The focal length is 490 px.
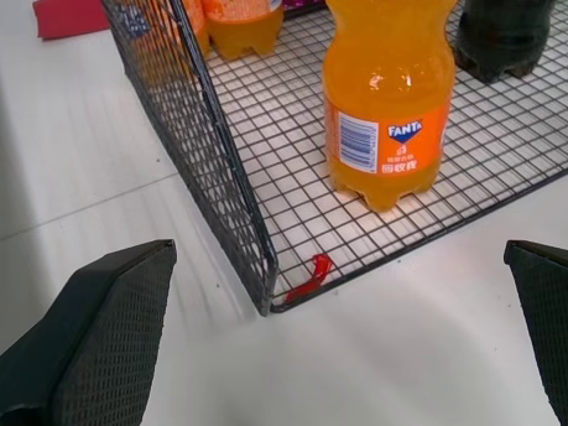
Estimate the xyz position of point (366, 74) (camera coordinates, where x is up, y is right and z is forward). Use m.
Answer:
(0.061, 0.037, 0.217)

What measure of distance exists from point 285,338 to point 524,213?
151 millimetres

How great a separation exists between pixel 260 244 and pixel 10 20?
1.428ft

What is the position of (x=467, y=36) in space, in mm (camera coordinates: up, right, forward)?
(122, 126, 332)

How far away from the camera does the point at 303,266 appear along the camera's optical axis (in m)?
0.256

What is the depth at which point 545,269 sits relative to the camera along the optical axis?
0.088 metres

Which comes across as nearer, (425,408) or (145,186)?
(425,408)

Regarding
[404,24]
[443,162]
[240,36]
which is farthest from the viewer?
[240,36]

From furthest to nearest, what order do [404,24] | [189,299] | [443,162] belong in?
[443,162], [189,299], [404,24]

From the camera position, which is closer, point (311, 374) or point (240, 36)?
point (311, 374)

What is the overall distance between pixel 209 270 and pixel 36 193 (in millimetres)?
133

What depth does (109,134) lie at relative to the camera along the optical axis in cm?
34.5

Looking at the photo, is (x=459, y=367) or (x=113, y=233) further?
(x=113, y=233)

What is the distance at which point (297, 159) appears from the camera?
31.6cm

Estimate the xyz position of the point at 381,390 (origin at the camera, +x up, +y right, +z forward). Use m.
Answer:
(-0.076, 0.042, 0.208)

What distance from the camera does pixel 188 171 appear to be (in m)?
0.298

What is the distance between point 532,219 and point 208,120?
193mm

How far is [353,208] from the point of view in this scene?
28.2 cm

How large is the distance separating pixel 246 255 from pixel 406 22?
0.121 meters

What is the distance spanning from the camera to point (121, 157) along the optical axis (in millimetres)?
327

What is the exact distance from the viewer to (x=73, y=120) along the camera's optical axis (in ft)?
1.177

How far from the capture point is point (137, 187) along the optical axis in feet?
1.003
